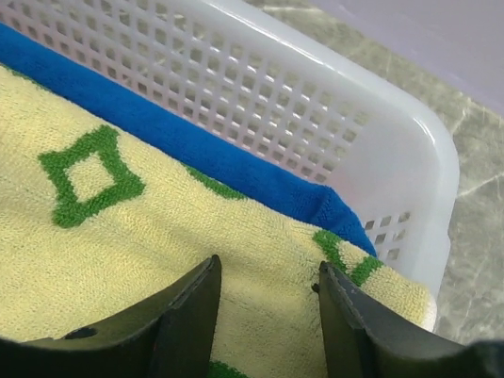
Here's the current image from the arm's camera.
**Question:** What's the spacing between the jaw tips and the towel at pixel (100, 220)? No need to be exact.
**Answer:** 7 centimeters

